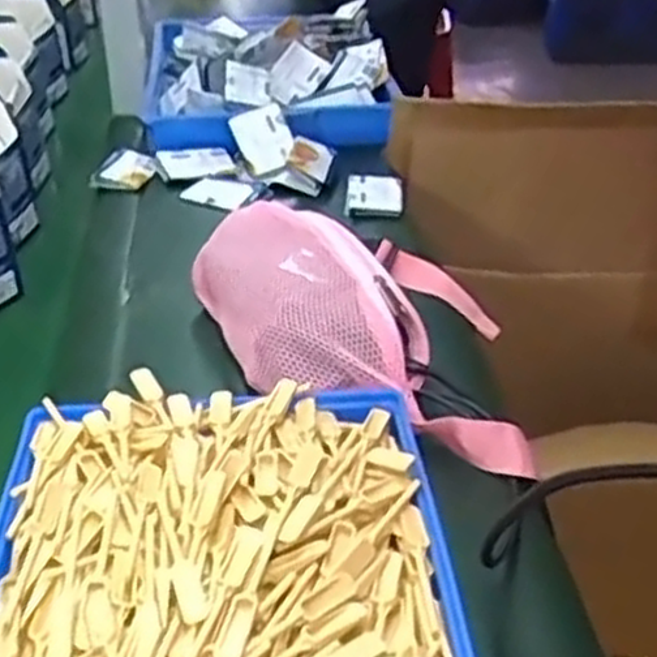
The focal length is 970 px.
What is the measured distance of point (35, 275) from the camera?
0.851 m

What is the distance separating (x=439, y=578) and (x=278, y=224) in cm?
34.7

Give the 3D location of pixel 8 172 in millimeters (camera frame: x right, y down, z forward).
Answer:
(-293, -142, 886)

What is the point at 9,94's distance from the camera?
0.986m

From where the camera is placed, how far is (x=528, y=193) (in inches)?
40.54

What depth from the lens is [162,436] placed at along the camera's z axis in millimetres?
555

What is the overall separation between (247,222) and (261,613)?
1.206 ft

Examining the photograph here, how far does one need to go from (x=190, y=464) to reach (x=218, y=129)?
1.833ft

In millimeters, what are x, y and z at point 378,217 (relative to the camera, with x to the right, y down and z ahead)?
(46, -103, 904)

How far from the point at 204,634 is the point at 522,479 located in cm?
23.6

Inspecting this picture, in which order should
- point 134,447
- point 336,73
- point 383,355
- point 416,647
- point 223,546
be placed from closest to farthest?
point 416,647, point 223,546, point 134,447, point 383,355, point 336,73

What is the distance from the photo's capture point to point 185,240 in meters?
0.876

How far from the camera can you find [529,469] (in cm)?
59.3

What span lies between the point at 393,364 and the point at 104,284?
1.010 ft

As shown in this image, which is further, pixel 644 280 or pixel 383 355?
pixel 644 280

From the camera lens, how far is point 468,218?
41.23 inches

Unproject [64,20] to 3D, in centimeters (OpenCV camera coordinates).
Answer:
(-35.1, -40.9, 128.8)

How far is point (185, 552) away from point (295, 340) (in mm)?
183

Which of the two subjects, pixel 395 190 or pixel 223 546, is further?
pixel 395 190

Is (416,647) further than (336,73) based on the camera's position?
No

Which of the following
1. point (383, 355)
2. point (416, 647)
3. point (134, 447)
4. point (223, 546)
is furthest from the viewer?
point (383, 355)

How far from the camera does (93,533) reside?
501 millimetres

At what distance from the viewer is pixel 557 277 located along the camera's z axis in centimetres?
109.3
